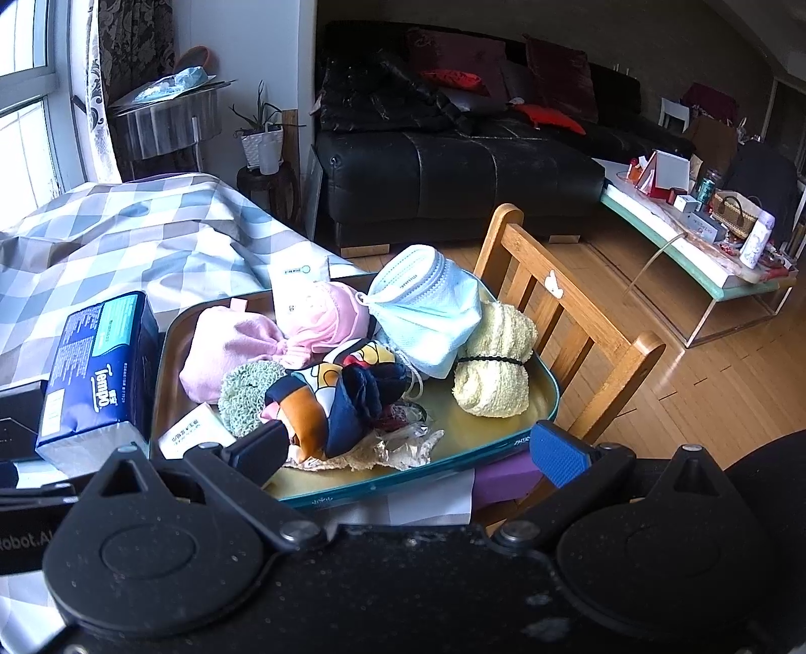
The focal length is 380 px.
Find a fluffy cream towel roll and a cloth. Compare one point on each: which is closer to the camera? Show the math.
Fluffy cream towel roll: pixel (491, 378), depth: about 26.0 cm
Cloth: pixel (183, 239), depth: about 46.6 cm
Depths: 26.0 < 46.6
Closer: fluffy cream towel roll
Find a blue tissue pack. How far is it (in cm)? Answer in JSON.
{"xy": [99, 398], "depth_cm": 19.5}
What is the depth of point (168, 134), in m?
0.730
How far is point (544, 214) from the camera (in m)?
1.252
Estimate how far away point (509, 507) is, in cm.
31.9
